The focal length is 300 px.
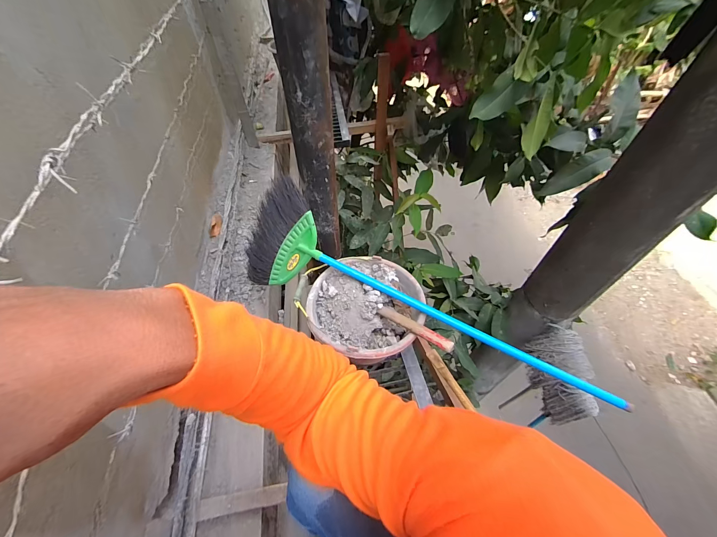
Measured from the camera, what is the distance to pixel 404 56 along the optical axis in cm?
160.0

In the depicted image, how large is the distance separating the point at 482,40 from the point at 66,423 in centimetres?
128.3

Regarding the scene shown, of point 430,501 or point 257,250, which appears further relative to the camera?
point 257,250

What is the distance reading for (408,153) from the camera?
2052mm

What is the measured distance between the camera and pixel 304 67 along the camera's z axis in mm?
656

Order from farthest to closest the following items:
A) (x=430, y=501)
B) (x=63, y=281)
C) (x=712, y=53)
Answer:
(x=712, y=53) → (x=63, y=281) → (x=430, y=501)

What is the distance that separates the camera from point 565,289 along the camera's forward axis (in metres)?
1.151

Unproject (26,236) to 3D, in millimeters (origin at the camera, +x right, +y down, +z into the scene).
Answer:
(-455, -44, 415)

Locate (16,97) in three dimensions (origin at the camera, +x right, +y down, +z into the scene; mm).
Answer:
(-471, -236, 417)

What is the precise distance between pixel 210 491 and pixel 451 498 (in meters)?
0.810

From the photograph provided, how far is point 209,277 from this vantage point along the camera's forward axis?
3.346 feet

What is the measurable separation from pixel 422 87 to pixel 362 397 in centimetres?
248.8

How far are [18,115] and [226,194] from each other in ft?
2.816

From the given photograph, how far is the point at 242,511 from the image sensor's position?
698mm

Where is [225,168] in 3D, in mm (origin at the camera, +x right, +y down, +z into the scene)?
(-606, -455, 1376)

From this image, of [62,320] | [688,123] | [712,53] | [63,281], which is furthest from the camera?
[688,123]

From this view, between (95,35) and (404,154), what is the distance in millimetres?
1731

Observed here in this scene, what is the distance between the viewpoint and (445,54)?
1.497m

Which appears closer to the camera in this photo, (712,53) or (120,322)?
(120,322)

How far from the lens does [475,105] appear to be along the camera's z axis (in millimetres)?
831

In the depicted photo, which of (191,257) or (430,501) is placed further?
(191,257)

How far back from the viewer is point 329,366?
30.9 centimetres

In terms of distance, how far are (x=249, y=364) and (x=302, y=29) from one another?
674mm
